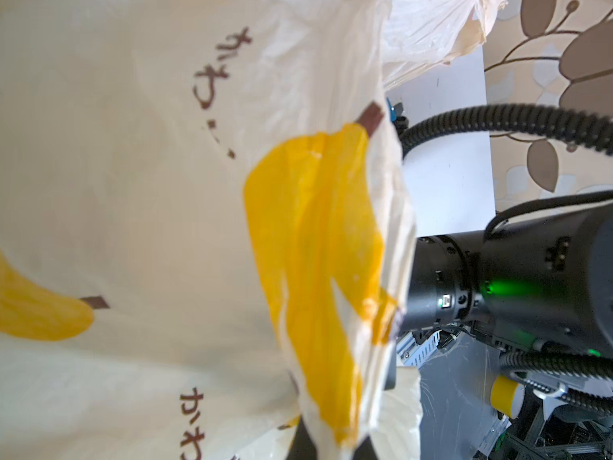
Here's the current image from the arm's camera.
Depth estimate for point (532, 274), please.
11 cm

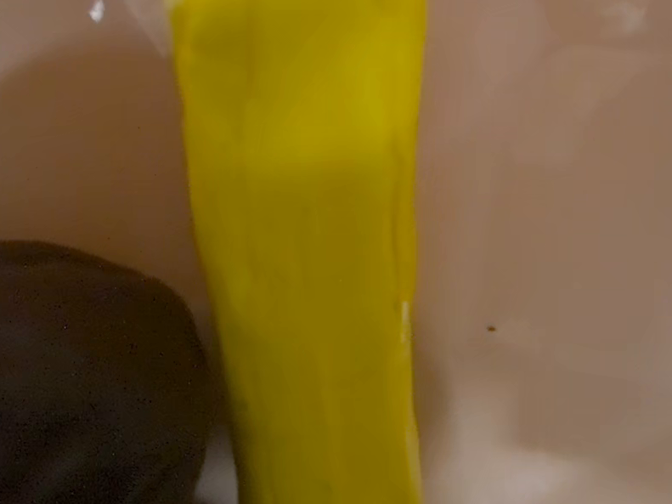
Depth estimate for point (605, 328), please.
9 cm

